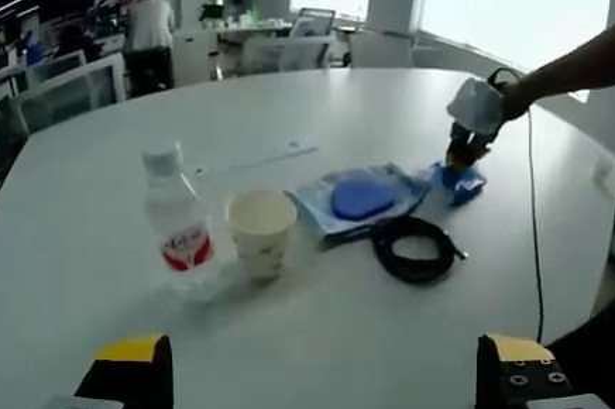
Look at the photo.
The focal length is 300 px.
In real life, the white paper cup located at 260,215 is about 0.098 meters long.
